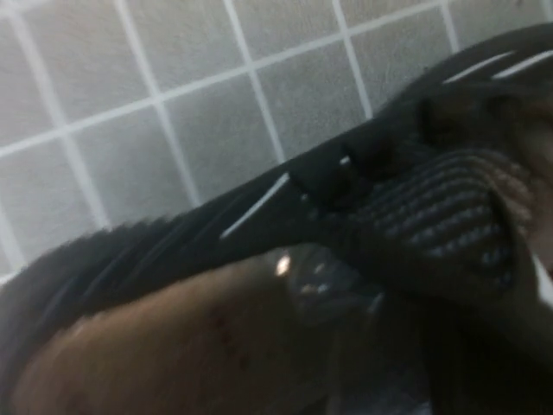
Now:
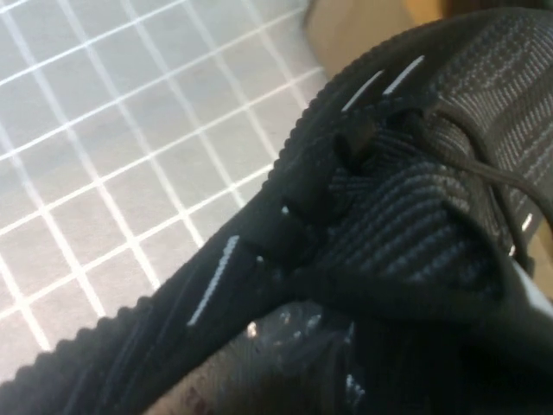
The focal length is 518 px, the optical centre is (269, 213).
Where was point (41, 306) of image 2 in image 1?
[92, 142]
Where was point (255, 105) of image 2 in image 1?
out of view
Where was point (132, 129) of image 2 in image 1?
out of view
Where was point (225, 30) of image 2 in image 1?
out of view
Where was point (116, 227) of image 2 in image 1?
[229, 36]
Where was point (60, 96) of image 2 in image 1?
out of view
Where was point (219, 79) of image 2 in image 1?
out of view
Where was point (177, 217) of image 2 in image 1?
[333, 40]
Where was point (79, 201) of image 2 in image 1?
out of view
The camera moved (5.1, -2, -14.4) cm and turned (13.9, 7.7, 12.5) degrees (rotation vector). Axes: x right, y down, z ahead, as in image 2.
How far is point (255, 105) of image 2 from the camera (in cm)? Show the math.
Same point in image 1: out of view, so can't triangulate
Estimated depth ≈ 38.6 cm
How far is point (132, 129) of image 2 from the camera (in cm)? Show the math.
Same point in image 1: out of view, so can't triangulate
Estimated depth ≈ 36.8 cm
